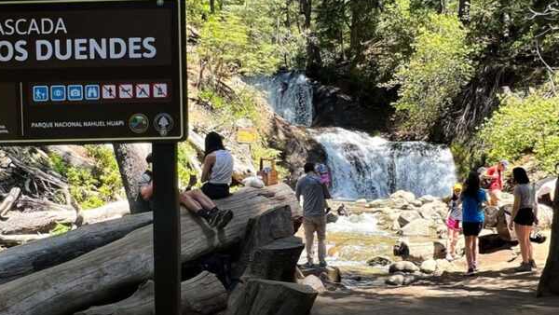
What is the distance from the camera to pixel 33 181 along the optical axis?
37.3 feet

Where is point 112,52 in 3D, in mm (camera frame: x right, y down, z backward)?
(-856, -537, -2737)

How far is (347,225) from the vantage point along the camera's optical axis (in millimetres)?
15231

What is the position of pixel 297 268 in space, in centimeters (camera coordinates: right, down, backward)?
(24, 150, -743)

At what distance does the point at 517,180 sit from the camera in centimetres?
836

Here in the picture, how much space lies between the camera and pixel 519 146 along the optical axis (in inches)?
683

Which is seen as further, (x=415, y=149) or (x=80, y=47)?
(x=415, y=149)

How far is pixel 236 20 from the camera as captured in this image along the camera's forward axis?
21.5m

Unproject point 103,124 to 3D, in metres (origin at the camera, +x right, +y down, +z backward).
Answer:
(-0.89, -0.17, -2.74)

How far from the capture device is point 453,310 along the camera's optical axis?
239 inches

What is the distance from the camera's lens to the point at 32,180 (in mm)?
11352

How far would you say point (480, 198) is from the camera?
878cm

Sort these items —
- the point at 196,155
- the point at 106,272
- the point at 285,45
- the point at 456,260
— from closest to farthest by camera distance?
the point at 106,272
the point at 456,260
the point at 196,155
the point at 285,45

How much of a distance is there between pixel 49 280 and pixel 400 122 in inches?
871

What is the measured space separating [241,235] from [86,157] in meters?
8.26

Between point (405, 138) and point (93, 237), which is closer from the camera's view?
point (93, 237)

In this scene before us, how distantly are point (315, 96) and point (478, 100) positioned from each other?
29.9 ft

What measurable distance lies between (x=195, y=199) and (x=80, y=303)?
170 cm

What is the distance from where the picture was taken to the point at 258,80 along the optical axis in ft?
89.8

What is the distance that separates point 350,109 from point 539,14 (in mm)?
21314

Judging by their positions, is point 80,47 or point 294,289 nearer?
point 80,47

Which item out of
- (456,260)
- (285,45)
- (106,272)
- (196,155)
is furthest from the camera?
(285,45)

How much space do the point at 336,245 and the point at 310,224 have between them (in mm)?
3465
